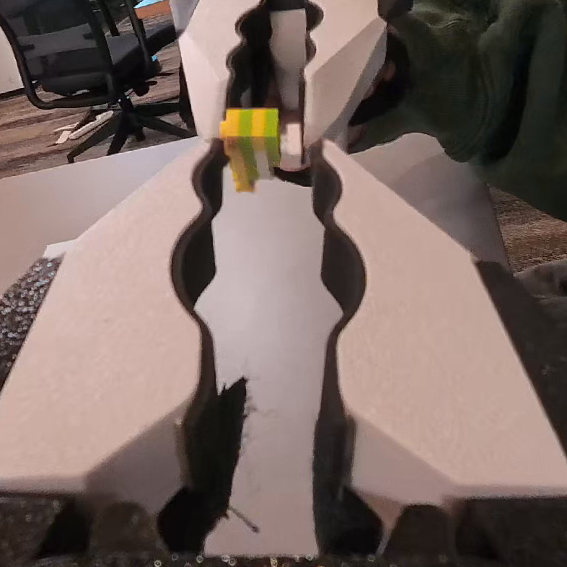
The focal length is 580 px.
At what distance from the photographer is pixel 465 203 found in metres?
0.331

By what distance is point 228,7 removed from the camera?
19.8 cm

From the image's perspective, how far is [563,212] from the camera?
29.9 cm

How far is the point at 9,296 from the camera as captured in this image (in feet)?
0.287

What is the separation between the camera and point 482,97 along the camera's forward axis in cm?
27.3

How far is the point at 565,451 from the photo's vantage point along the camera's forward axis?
0.232ft

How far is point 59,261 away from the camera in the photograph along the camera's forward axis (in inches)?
3.70

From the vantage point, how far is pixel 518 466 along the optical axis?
0.069 m

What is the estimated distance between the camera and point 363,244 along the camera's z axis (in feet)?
0.324
